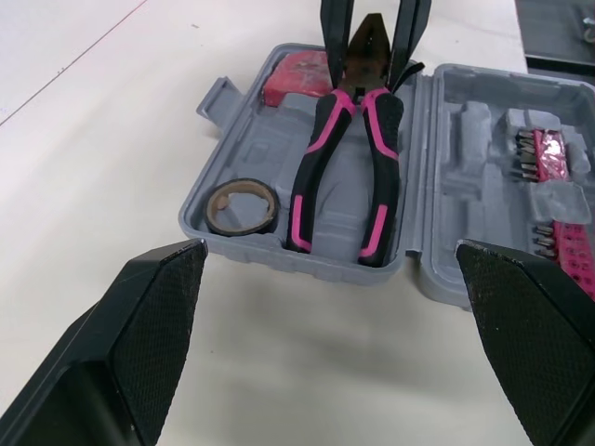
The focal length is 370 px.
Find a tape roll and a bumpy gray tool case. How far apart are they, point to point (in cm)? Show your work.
Tape roll: pixel (218, 202), depth ≈ 21.5 cm
Bumpy gray tool case: pixel (466, 111), depth ≈ 25.0 cm
Offset across the image ≈ 17.5 cm
Depth offset = 25.0 - 21.5 = 3.5 cm
Straight-line distance = √(offset across the image² + depth offset²) = √(17.5² + 3.5²) = 17.8 cm
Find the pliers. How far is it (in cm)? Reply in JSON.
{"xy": [370, 69], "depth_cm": 21.3}
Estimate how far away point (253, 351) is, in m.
0.168
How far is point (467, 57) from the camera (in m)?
0.325
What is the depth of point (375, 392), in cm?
15.8
